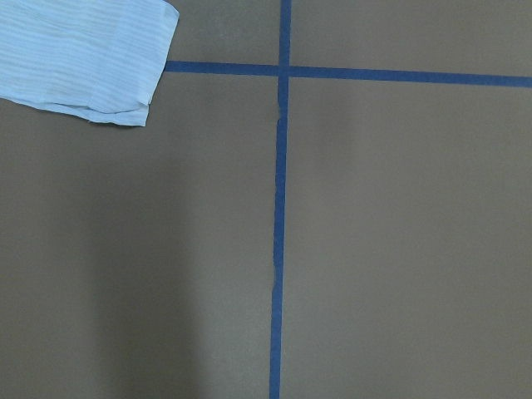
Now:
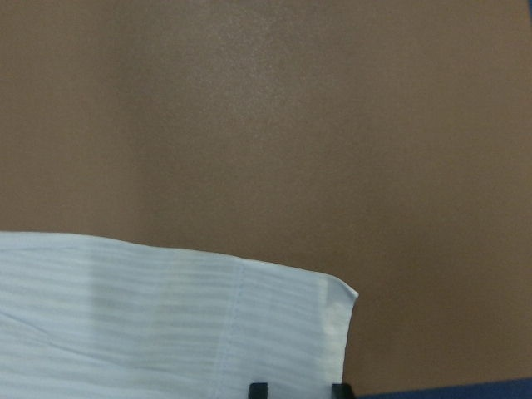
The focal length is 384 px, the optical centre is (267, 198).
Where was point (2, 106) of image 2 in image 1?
out of view
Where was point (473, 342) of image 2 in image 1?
[229, 42]
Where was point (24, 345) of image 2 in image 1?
[29, 18]
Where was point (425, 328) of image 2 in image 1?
[208, 34]
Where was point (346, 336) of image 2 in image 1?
[172, 31]
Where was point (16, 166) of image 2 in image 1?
out of view
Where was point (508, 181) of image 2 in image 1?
out of view
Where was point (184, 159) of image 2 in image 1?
out of view
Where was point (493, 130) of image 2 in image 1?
out of view
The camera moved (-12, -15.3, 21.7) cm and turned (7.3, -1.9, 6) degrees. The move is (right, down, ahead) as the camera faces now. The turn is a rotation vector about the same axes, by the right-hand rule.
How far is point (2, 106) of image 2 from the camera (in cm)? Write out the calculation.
Same point in image 1: out of view, so can't triangulate
Depth by eye ≈ 16.4 cm
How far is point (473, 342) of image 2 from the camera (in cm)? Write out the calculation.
Same point in image 1: (229, 42)
Lens distortion: small
Corrected for the turn = (229, 42) rotated by (-7.3, 1.9, -6) degrees = (230, 101)
Disparity in x = 230 - 473 = -243 px
Pixels from centre = 230 - 267 = -37 px
Depth = (focal length · move right - pixels from centre · move ahead) / disparity = (384 · (-12) - (-37) · 21.7) / (-243) = (-4608 - (-802.9)) / (-243) = -3805.1 / (-243) = 15.7 cm
